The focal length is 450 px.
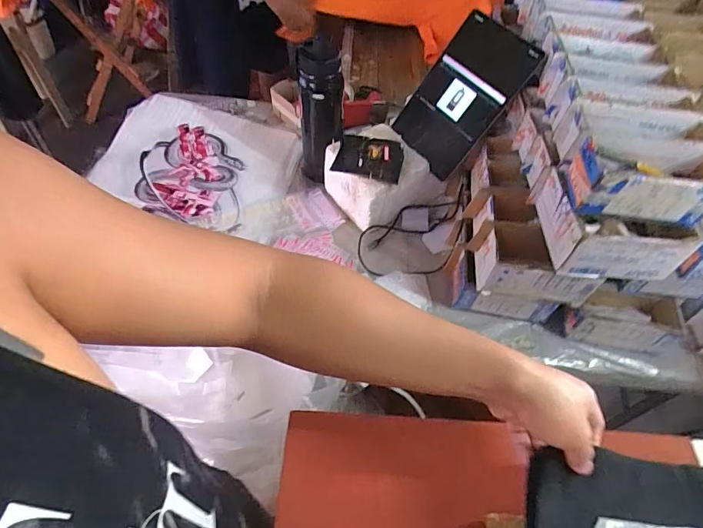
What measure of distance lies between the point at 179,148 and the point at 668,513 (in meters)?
0.96

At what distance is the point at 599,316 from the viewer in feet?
2.21

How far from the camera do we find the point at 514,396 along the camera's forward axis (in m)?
0.36

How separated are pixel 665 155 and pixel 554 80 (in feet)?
0.67

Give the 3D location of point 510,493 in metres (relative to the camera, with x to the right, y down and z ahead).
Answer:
(0.157, 0.227, 0.442)

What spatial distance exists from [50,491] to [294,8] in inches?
55.55

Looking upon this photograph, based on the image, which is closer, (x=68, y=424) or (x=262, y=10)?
(x=68, y=424)

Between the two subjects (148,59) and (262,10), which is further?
(148,59)

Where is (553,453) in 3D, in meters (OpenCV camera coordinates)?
(0.180, 0.169, 0.399)

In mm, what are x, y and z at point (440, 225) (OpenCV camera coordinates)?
(168, -73, 846)

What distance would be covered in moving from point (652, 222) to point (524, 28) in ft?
1.57

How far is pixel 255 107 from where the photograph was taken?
104.4 centimetres

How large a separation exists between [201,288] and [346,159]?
0.55 metres

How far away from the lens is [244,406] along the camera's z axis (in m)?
0.81

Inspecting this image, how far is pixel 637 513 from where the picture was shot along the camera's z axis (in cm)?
42.9

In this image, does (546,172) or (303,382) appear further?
(303,382)

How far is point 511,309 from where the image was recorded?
0.72m

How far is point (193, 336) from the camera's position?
0.30 metres

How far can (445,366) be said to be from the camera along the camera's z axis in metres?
0.36

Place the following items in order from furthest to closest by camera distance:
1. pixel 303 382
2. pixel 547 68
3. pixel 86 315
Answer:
pixel 303 382 → pixel 547 68 → pixel 86 315

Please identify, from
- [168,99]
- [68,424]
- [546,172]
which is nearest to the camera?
[68,424]

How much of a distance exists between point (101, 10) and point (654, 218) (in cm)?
267.3

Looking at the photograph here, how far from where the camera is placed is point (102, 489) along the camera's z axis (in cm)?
19.6
